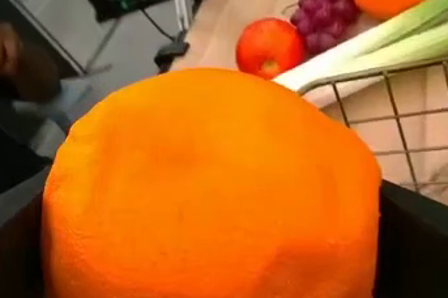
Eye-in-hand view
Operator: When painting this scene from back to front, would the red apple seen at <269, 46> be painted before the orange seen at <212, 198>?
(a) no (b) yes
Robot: b
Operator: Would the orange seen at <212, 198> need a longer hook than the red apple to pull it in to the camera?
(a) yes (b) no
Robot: b
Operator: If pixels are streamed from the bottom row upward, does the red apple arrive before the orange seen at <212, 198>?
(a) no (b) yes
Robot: a
